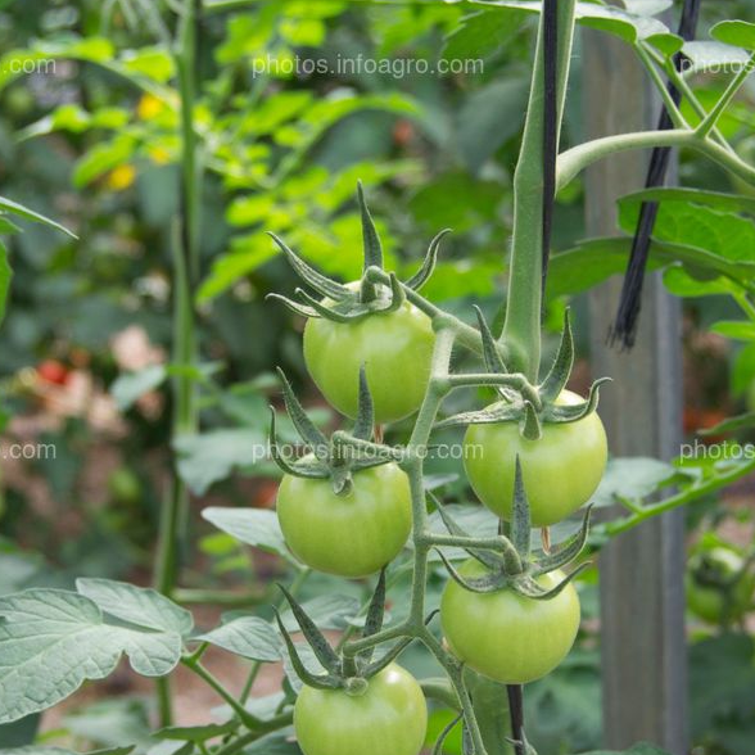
The green tomato located at (541, 461) has a width of 5 cm.
Along the camera's viewing axis, the large green leaf located at (41, 654) is 96 cm out.
The true width of the tomato calyx located at (365, 288) is 6 cm.
The black string located at (547, 43) is at a depth of 97 cm.
From the green tomato located at (541, 461) to the large green leaf located at (41, 654) it is 20 cm.
